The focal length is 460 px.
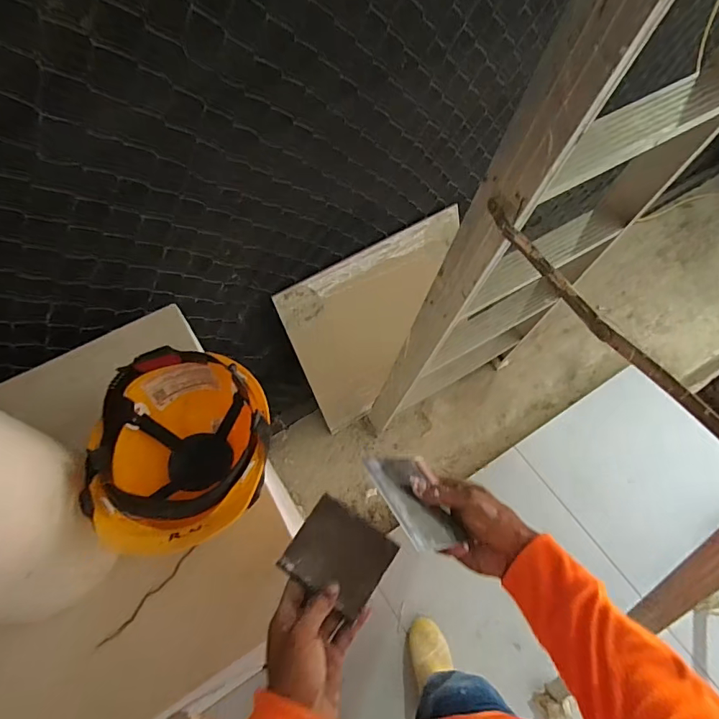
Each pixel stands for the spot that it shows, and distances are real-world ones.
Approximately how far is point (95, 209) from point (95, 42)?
0.251m

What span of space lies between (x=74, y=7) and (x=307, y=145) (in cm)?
41.0

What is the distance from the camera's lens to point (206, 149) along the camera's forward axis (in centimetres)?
79.7

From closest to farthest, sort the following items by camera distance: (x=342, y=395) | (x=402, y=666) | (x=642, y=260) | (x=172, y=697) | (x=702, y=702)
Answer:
1. (x=702, y=702)
2. (x=172, y=697)
3. (x=402, y=666)
4. (x=342, y=395)
5. (x=642, y=260)

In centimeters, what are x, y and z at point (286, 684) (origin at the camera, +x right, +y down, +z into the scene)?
(-6.3, 28.1, 39.8)

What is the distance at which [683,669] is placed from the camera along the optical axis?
367mm

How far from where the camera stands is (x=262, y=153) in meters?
0.858

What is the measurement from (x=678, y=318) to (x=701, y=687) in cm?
174.1

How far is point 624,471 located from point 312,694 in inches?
53.70

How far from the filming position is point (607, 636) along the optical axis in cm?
39.5

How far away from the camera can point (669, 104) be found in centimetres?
58.4

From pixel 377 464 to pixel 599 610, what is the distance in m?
0.241

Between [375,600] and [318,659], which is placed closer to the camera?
[318,659]

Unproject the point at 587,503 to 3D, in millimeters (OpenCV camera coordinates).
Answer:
(761, 481, 1534)

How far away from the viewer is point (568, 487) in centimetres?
157.7

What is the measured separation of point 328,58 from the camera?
2.576 feet

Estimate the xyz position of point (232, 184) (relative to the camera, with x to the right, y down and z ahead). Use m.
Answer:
(-0.240, -0.331, 0.871)

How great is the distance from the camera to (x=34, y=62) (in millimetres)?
583

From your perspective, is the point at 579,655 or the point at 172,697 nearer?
the point at 579,655

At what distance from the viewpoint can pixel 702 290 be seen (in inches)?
75.80

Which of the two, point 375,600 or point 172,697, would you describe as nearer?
point 172,697

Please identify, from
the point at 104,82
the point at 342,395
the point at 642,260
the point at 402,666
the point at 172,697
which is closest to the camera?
the point at 104,82

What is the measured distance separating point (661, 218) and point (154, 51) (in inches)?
82.28
